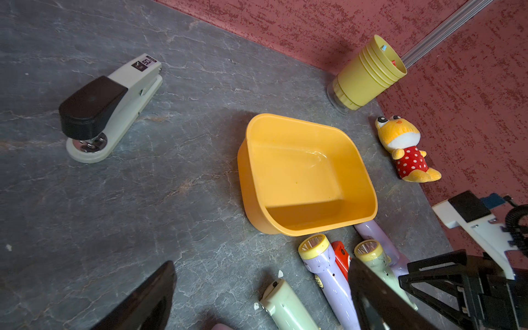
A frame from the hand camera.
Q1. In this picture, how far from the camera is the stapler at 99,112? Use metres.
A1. Looks like 0.171 m.

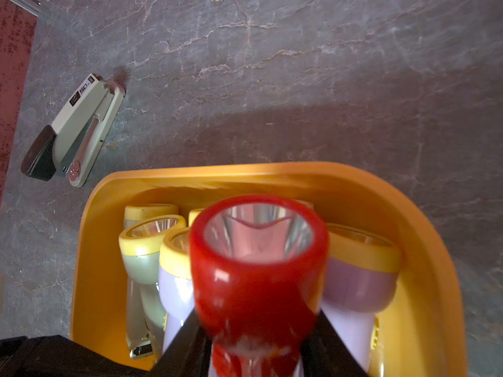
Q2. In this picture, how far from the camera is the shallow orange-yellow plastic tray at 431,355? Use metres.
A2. Looks like 0.083 m.

